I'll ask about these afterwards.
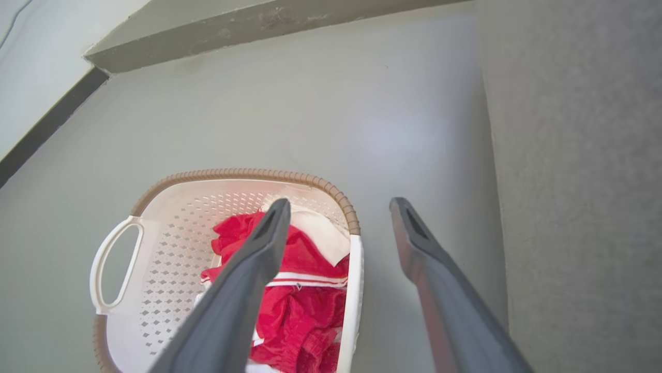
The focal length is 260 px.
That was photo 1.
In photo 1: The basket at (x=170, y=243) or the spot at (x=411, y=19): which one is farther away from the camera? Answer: the spot at (x=411, y=19)
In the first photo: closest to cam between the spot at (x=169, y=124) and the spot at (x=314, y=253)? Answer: the spot at (x=314, y=253)
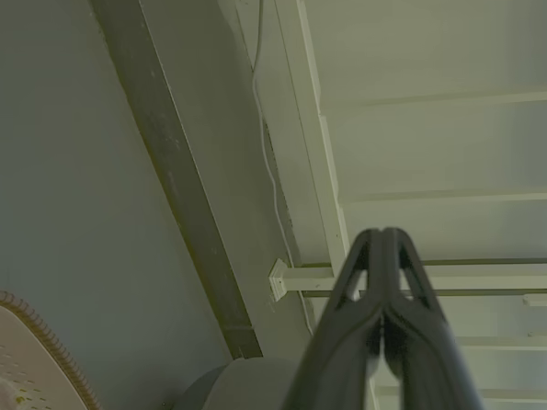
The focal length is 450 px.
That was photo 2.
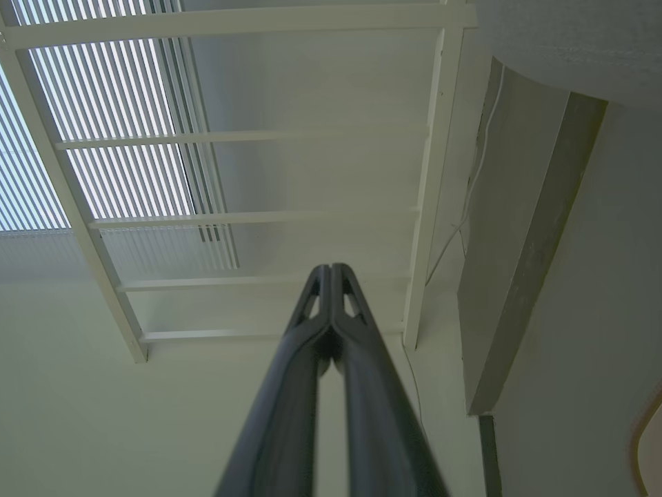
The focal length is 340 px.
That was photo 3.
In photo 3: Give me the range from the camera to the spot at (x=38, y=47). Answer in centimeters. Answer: 61.5 centimetres
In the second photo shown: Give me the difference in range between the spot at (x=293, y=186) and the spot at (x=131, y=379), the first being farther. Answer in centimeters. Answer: 43.0 centimetres
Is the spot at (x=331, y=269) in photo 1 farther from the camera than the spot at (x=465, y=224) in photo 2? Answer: no
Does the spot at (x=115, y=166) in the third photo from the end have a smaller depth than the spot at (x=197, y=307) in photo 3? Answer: yes
